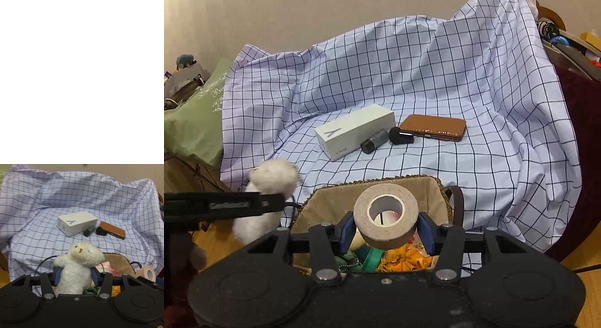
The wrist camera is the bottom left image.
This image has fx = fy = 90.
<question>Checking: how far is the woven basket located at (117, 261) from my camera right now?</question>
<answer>approx. 344 mm</answer>
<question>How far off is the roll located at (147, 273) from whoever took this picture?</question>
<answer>approx. 160 mm</answer>
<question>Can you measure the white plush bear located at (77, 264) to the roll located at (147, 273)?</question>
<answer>approx. 153 mm</answer>
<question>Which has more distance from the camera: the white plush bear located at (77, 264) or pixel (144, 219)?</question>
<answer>pixel (144, 219)</answer>
